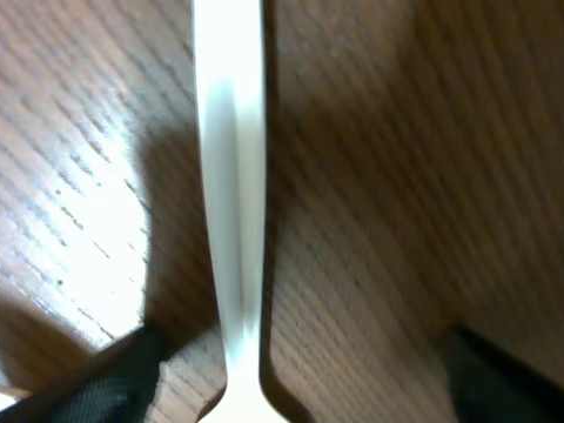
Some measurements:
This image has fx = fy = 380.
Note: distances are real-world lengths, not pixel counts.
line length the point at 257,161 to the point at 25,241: 6 cm
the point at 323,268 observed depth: 9 cm
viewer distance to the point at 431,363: 10 cm
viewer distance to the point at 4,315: 9 cm
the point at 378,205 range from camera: 8 cm
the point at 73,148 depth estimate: 8 cm
